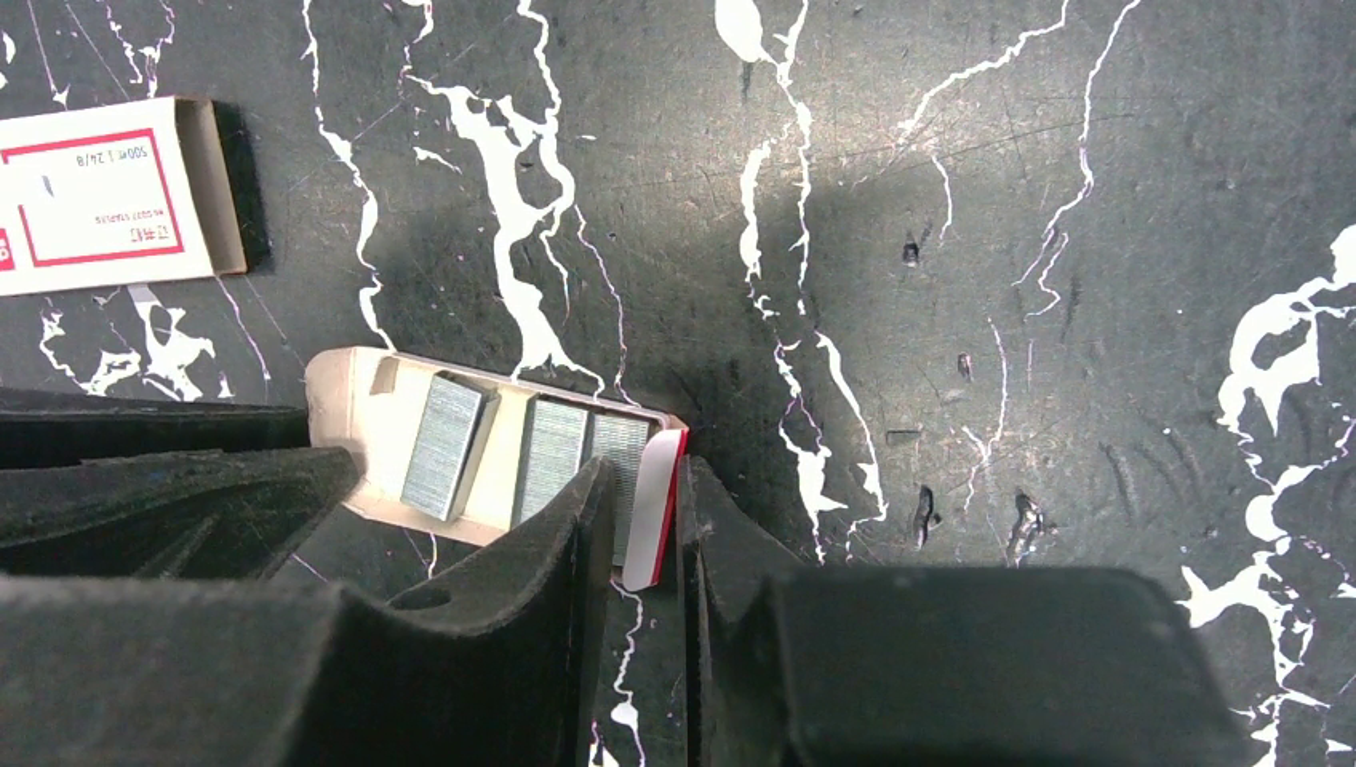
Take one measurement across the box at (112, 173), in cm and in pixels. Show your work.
True span ≈ 3.8 cm
Edges: (107, 108), (123, 283)
Span in pixels = √((123 - 107)² + (283 - 108)²) = 176 px
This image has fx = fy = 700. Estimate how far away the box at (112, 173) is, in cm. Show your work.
Distance = focal length · true span / span in pixels = 700 · 3.8 / 176 = 15.1 cm
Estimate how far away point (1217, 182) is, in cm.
12.9
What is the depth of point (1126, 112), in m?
0.128
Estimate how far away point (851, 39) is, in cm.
13.3
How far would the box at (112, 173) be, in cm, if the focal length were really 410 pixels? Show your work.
Distance = focal length · true span / span in pixels = 410 · 3.8 / 176 = 8.9 cm
